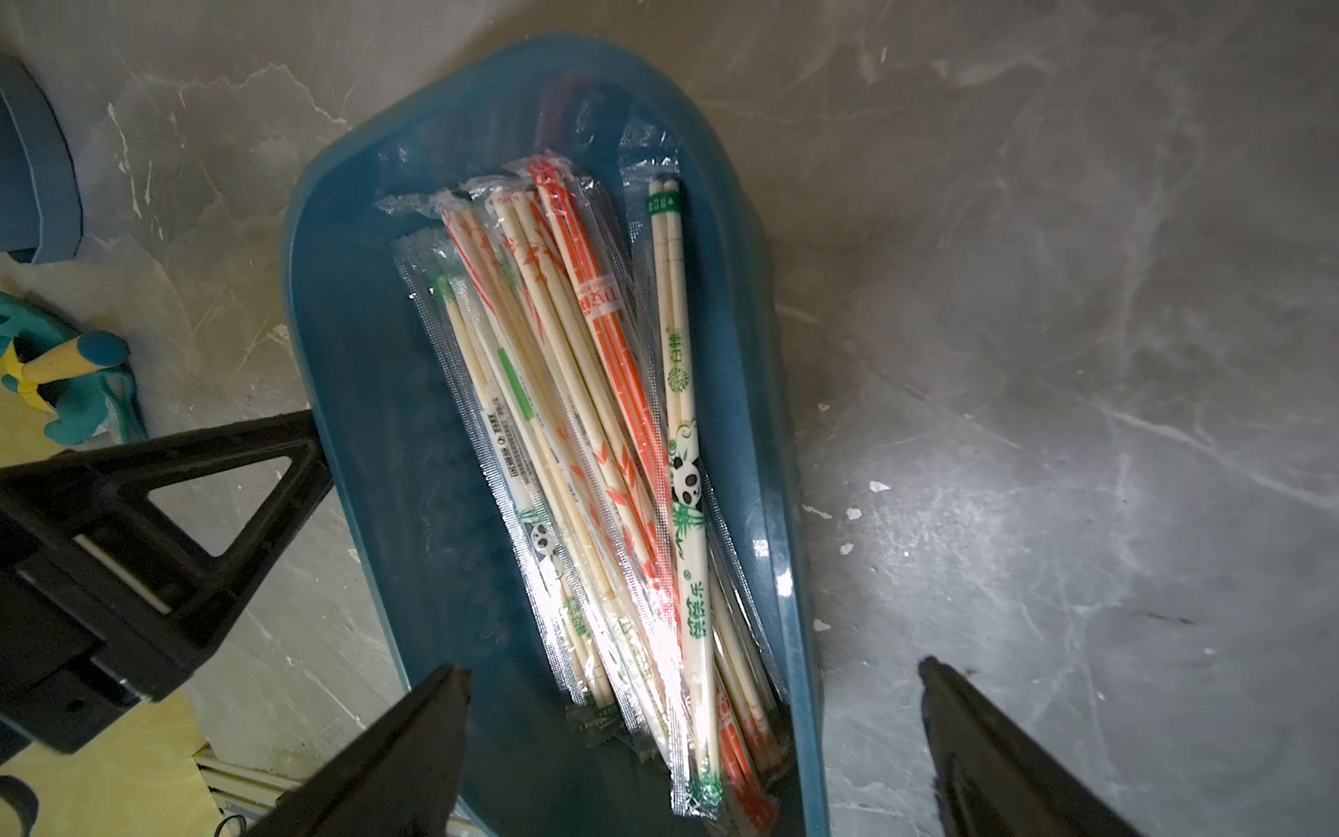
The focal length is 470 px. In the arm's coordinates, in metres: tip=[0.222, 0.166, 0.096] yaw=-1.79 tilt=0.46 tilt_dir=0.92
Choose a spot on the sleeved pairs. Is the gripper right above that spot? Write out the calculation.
Sleeved pairs: pixel (578, 361)
Spot straight below the gripper: (782, 500)
Error right in the image ~ -0.069 m
Error up in the image ~ 0.048 m
Image right, in the arm's axes = (cos(yaw), sin(yaw)) = (cos(-1.79), sin(-1.79)) = (-0.217, -0.976)
Image up, in the arm's axes = (-sin(yaw), cos(yaw)) = (0.976, -0.217)
Move = error right * image right + error up * image up = -0.069 * (-0.217, -0.976) + 0.048 * (0.976, -0.217) = (0.062, 0.057) m
New position = tip + move = (0.222, 0.166) + (0.062, 0.057) = (0.284, 0.223) m
Length of the move = sqrt(0.062**2 + 0.057**2) = 0.084 m
Lined up (within 0.02 m)? 0.084 >= 0.02, so no
